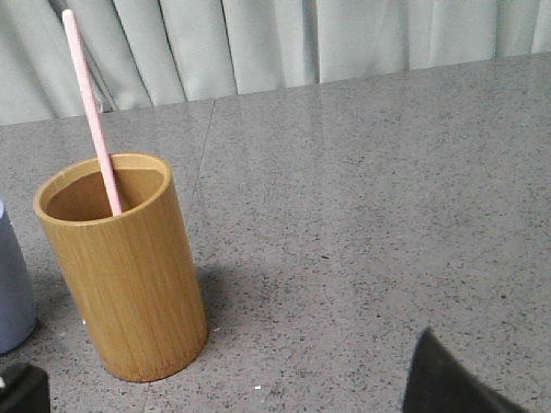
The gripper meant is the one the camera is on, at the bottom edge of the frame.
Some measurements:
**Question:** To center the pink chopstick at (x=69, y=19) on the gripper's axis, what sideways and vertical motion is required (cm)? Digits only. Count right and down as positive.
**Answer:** [-8.8, -8.6]

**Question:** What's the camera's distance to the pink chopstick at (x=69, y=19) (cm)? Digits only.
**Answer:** 31.3

